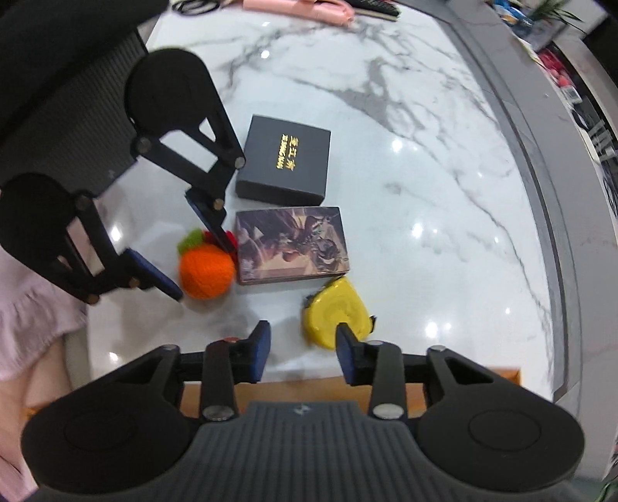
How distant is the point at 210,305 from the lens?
0.216m

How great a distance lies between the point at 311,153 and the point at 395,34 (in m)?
0.382

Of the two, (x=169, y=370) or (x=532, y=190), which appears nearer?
(x=169, y=370)

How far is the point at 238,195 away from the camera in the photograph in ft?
0.769

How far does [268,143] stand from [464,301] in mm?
249

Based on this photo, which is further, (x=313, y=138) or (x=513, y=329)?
(x=513, y=329)

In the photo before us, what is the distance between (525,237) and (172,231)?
439 mm

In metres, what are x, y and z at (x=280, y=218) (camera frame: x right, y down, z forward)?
(-0.019, -0.031, 0.220)

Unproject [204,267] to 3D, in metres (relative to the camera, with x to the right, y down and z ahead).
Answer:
(-0.067, 0.005, 0.184)

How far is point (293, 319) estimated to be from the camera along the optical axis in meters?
0.229

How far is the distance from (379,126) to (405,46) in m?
0.242

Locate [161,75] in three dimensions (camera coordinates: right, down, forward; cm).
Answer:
(-6.3, -8.0, 9.6)

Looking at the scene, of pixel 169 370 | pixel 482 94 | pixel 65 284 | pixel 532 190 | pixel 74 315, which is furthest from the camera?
pixel 532 190

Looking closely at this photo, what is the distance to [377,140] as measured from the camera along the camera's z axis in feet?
0.974

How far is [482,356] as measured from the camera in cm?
26.4

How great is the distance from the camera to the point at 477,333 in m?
0.269

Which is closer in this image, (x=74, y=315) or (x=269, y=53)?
(x=74, y=315)

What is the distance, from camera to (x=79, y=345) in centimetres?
18.2

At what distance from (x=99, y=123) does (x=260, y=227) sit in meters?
0.141

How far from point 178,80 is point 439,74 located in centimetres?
45.9

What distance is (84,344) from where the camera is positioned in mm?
183

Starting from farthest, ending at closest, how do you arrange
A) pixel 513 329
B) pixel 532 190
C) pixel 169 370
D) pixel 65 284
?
1. pixel 532 190
2. pixel 513 329
3. pixel 65 284
4. pixel 169 370

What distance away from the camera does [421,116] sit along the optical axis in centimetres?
32.9
